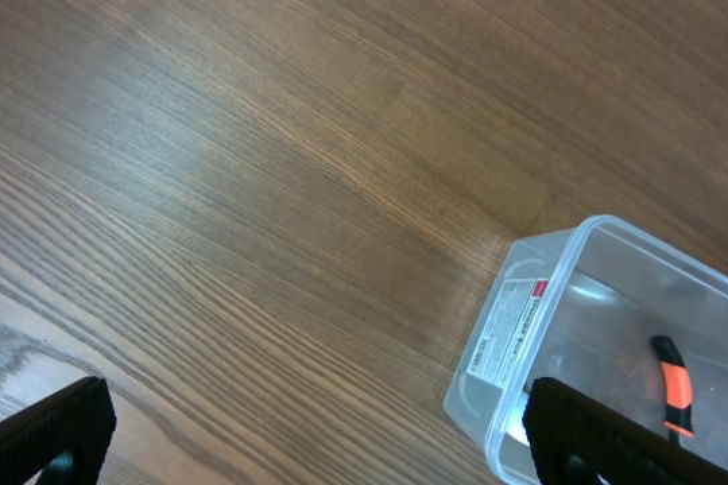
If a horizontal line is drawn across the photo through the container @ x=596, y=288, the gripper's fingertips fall below it.
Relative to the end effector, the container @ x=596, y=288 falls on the right.
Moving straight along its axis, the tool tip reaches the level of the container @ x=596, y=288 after 0.257 metres.
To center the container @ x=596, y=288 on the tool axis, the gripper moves 0.242 metres to the right and 0.133 metres down.
